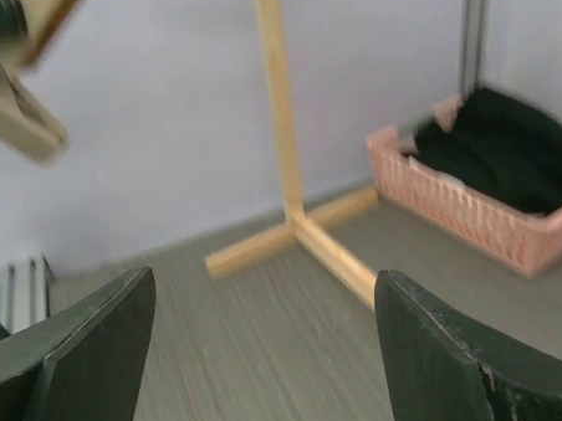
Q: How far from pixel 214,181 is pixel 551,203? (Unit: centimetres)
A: My estimate is 46.6 centimetres.
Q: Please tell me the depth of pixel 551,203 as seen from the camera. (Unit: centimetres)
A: About 65.3 centimetres from the camera.
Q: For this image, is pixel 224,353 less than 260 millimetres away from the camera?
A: No
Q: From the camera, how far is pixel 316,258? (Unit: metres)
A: Looks like 0.711 metres.
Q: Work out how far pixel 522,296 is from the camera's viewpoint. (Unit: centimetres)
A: Depth: 60.9 centimetres.
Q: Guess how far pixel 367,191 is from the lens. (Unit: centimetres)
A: Close to 78.7 centimetres.
